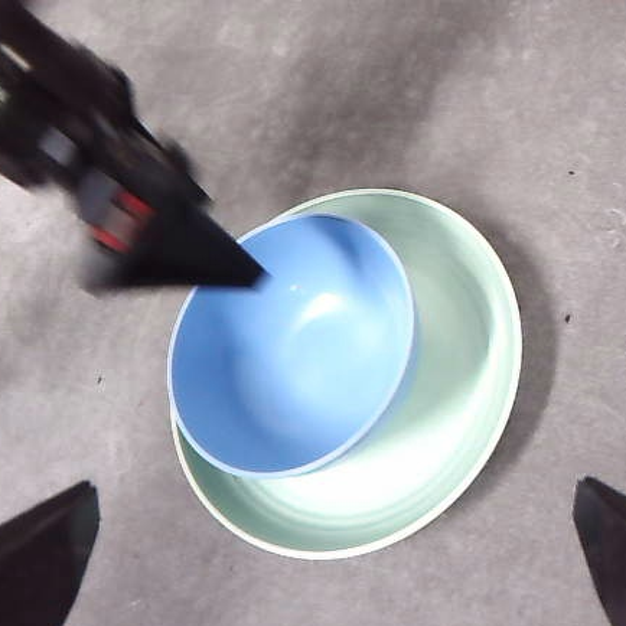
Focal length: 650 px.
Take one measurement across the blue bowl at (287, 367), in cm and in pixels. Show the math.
Actual span ≈ 13.4 cm
Edge pixels: (197, 449), (388, 246)
Apparent span = √((388 - 197)² + (449 - 246)²) = 279 px
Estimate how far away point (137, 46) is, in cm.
56.3
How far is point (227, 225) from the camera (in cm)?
44.3
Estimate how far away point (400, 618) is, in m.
0.304
